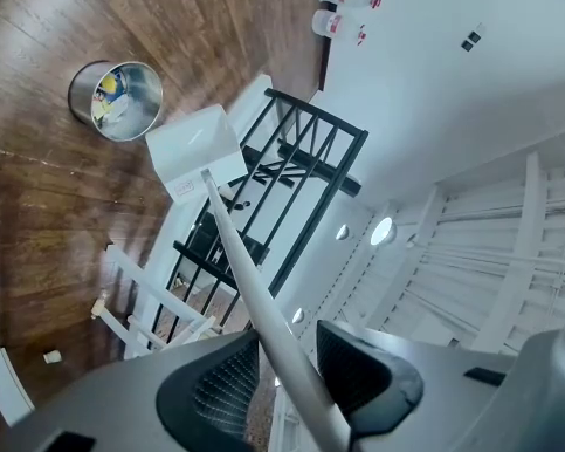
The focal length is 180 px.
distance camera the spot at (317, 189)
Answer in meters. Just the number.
5.650
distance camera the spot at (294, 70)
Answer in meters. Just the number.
1.528
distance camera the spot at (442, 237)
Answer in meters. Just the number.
2.287
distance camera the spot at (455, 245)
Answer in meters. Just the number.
1.945
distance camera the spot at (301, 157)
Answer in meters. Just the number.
2.106
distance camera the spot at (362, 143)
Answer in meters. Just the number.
1.178
